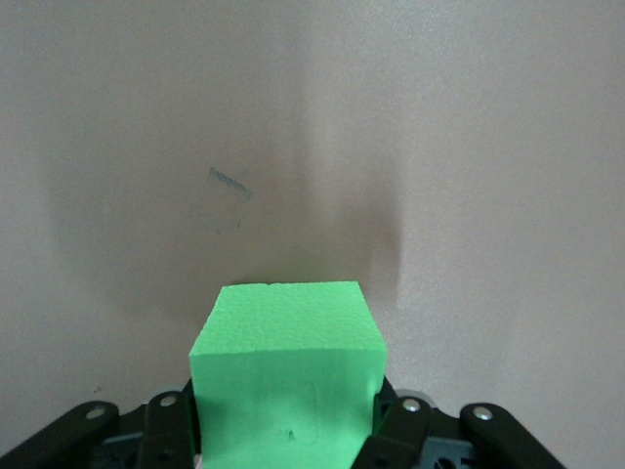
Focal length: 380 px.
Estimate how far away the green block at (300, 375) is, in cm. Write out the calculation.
Real span: about 5.6 cm
Endpoints: (191, 375), (383, 375)
Apparent span = 383 - 191 = 192 px
Depth = focal length * real span / apparent span = 380 * 5.6 / 192 = 11.1 cm
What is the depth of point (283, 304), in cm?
14.1
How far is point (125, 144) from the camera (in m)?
0.154
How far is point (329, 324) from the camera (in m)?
0.125
